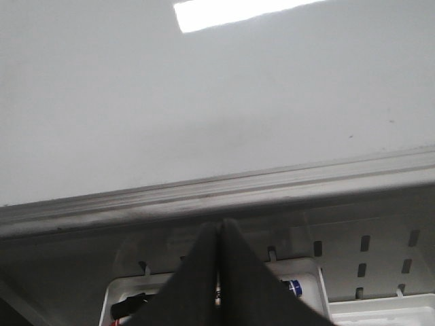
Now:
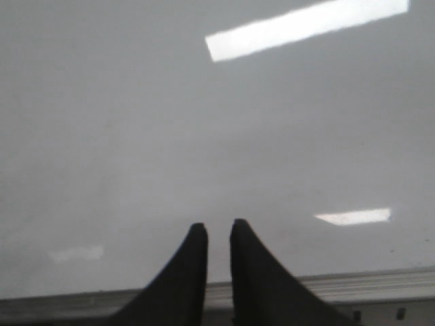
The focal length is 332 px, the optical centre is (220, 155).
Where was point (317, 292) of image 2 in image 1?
[264, 190]
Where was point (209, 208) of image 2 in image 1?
[139, 99]
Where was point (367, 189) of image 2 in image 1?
[325, 69]
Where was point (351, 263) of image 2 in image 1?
[304, 155]
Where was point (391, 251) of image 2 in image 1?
[351, 140]
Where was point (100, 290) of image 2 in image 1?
[5, 201]
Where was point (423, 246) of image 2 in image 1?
[387, 132]
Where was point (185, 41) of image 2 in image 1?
out of view
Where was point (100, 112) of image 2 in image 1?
out of view
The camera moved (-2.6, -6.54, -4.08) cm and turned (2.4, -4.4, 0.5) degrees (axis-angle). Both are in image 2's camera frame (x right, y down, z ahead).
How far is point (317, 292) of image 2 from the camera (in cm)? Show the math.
Match in image 1: (264, 190)
Lens distortion: small
Corrected for the turn = (264, 190) rotated by (-2.4, 4.4, -0.5) degrees = (291, 204)
Shift in y = 204 − 292 = -88 px
Pixels from centre = 204 − 155 = 49 px
Depth = (focal length × move down − pixels from centre × move ahead) / shift = (332 × (-6.54) − 49 × (-4.08)) / (-88) = (-2171.28 − (-199.92)) / (-88) = -1971.36 / (-88) = 22.4 cm
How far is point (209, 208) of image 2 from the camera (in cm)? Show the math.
Match in image 1: (139, 99)
Lens distortion: small
Corrected for the turn = (139, 99) rotated by (-2.4, 4.4, -0.5) degrees = (166, 115)
Shift in y = 115 − 208 = -93 px
Pixels from centre = 115 − 155 = -40 px
Depth = (focal length × move down − pixels from centre × move ahead) / shift = (332 × (-6.54) − (-40) × (-4.08)) / (-93) = (-2171.28 − 163.2) / (-93) = -2334.48 / (-93) = 25.1 cm
